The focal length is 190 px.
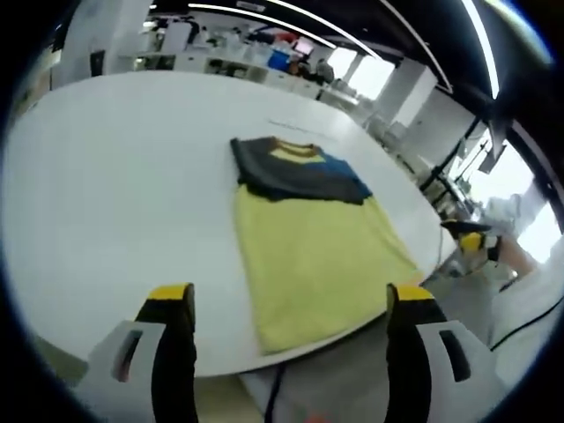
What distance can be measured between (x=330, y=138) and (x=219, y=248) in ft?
1.941

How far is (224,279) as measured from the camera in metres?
0.192

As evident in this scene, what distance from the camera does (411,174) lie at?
168.62 inches

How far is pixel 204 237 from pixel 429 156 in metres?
5.451

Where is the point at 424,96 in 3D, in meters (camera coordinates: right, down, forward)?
(3.252, -2.665, 3.031)

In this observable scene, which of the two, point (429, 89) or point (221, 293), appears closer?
point (221, 293)

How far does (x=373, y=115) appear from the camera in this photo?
227.1cm

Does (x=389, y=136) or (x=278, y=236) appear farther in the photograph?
(x=389, y=136)

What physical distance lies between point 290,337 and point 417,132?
5.751 m

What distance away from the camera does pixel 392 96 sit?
3.384 meters

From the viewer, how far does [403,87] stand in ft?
10.094

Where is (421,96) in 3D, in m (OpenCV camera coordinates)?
(3.139, -2.624, 3.022)

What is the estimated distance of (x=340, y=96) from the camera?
2527mm

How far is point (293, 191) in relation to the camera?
1.094 feet

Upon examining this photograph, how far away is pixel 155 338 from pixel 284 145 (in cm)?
46.1

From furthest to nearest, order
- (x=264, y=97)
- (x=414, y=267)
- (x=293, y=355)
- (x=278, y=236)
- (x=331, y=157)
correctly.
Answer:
(x=264, y=97) > (x=331, y=157) > (x=414, y=267) > (x=278, y=236) > (x=293, y=355)

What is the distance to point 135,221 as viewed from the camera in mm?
182
